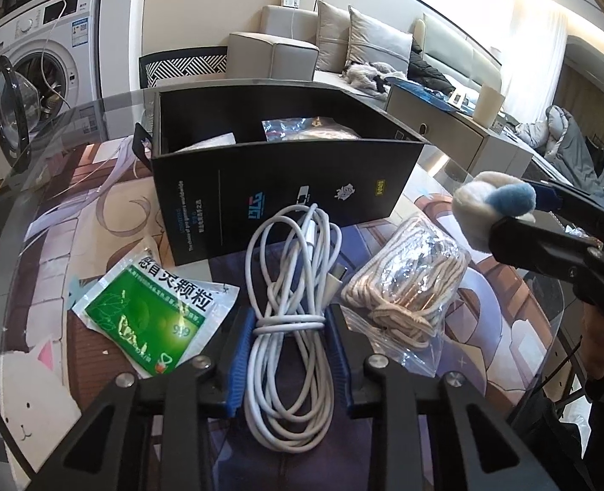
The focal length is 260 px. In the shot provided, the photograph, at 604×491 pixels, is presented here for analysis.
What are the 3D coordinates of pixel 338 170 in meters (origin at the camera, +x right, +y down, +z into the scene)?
(0.022, -0.044, 0.149)

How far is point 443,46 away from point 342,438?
8.373 ft

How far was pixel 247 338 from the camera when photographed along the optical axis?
3.82 inches

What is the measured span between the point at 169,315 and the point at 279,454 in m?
0.084

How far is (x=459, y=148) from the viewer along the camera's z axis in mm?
640

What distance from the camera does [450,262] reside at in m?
0.158

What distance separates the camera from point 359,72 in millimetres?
990

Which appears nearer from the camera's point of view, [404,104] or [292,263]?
[292,263]

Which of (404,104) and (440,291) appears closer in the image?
(440,291)

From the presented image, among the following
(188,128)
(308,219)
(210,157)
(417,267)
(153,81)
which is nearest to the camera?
(210,157)

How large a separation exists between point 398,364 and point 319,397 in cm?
4.5

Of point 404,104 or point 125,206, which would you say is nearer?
point 125,206

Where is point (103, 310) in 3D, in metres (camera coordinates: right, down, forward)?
(-0.105, 0.035, 0.105)

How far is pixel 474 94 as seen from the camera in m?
1.597

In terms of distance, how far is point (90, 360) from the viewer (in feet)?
0.303

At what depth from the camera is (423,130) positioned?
73.6cm

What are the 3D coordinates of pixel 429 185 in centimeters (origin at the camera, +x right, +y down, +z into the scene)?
(15.4, -7.2, 28.2)

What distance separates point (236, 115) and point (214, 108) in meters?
0.022

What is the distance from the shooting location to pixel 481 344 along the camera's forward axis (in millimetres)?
145

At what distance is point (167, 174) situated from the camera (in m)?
0.100

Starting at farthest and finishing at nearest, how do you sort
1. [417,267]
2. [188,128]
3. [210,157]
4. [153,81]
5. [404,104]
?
[153,81] → [404,104] → [188,128] → [417,267] → [210,157]

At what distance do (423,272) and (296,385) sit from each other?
10.2cm

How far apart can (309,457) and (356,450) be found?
0.076ft
